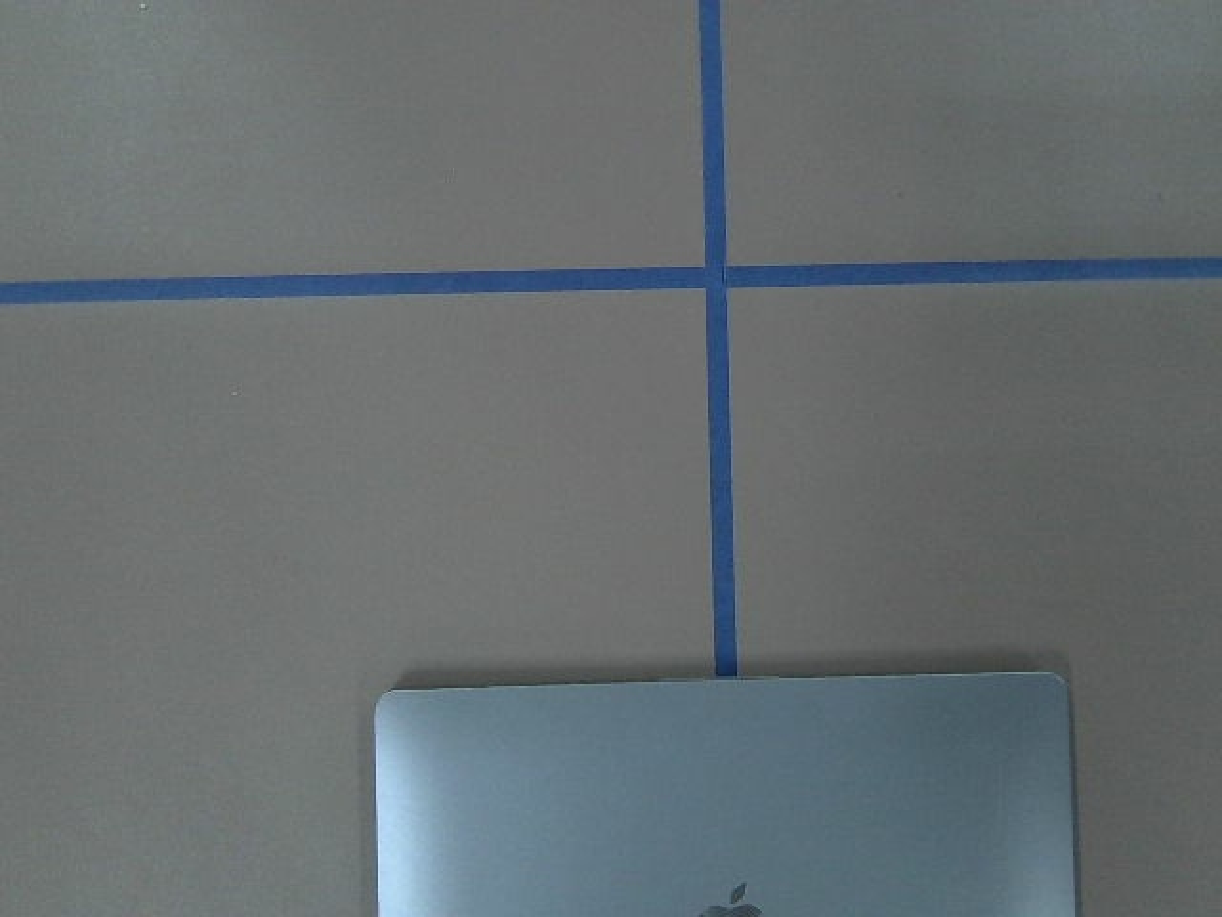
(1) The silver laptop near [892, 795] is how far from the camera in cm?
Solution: 39.1 centimeters.
